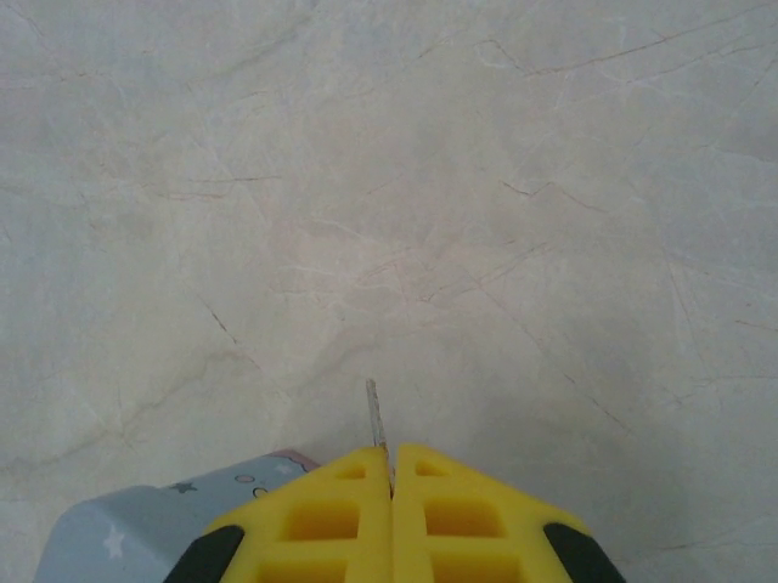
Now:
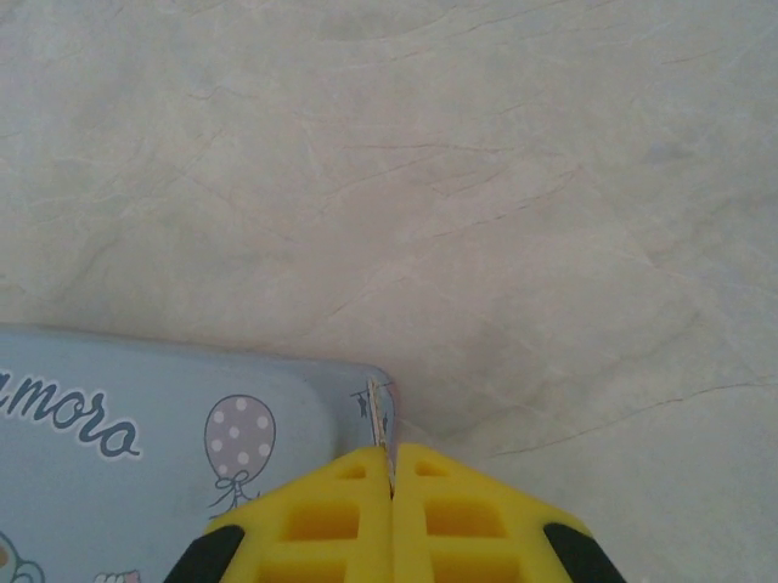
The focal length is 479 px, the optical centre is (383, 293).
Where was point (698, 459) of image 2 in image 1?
out of view
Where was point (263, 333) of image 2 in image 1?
hidden
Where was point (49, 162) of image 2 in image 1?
[308, 222]
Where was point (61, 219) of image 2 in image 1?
[312, 296]
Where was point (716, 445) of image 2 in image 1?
out of view
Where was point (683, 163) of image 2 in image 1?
out of view
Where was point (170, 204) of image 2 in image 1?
[455, 322]
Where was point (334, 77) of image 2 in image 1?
[739, 213]
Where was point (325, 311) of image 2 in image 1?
[658, 542]
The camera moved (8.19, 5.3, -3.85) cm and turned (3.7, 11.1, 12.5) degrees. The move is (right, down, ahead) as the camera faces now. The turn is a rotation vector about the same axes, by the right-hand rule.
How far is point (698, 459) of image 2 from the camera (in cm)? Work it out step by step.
Match in image 1: out of view, so can't triangulate
Depth ≈ 14.1 cm
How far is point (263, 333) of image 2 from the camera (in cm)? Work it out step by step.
Match in image 1: hidden, so can't triangulate
Depth ≈ 17.7 cm
